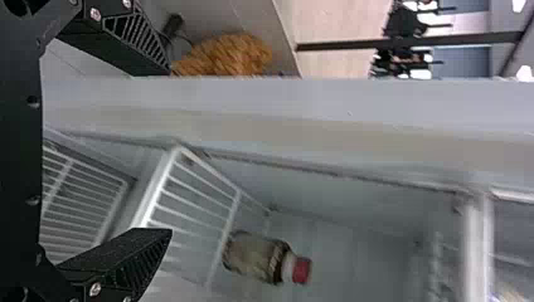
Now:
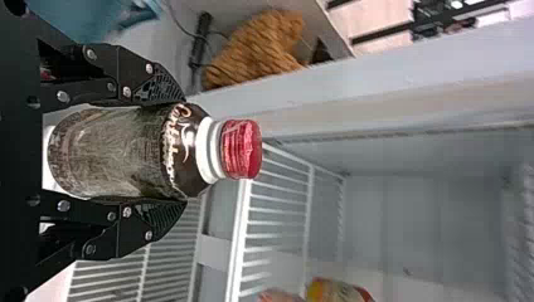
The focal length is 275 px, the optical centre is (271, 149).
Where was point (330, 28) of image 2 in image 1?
[294, 68]
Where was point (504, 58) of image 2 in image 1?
[441, 112]
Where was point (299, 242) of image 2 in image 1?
[205, 273]
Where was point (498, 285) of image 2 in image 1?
out of view
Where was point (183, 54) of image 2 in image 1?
hidden
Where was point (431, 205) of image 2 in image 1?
[348, 257]
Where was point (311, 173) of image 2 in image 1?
[236, 198]
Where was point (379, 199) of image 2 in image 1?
[301, 241]
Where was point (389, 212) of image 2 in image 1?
[308, 256]
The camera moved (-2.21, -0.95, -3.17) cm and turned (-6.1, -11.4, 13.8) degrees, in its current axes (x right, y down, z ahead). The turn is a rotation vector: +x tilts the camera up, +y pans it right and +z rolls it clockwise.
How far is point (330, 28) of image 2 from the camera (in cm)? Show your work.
In image 1: (294, 68)
Lens distortion: small
Without the rotation = (294, 68) rotated by (6.1, 11.4, -13.8) degrees = (327, 22)
Disparity in y = 22 - 28 = -6 px, too small to triangulate
Depth ≈ 123.5 cm
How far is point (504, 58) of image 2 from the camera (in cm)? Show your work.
In image 1: (441, 112)
Lens distortion: small
Without the rotation = (441, 112) rotated by (6.1, 11.4, -13.8) degrees = (514, 18)
Disparity in y = 18 - 58 = -40 px
Pixels from centre = 18 - 149 = -131 px
Depth = (focal length · move down - pixels from centre · move ahead) / disparity = (275 · (-0.95) - (-131) · (-3.17)) / (-40) = (-261.25 - 415.27) / (-40) = -676.52 / (-40) = 16.9 cm
